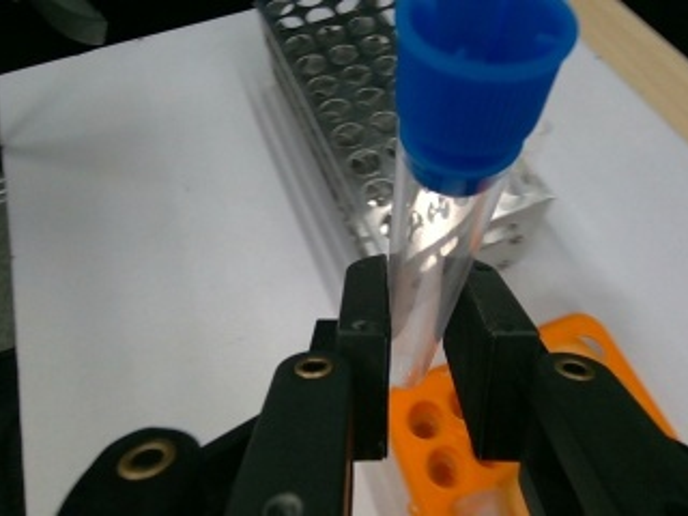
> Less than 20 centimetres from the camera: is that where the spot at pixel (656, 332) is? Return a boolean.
false
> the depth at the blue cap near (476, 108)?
roughly 4.1 centimetres
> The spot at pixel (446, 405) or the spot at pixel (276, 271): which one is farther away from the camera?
the spot at pixel (276, 271)
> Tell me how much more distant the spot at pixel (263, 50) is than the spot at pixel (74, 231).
roughly 8.5 centimetres
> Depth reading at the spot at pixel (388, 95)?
roughly 29.4 centimetres
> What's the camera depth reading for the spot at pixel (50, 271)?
roughly 33.6 centimetres
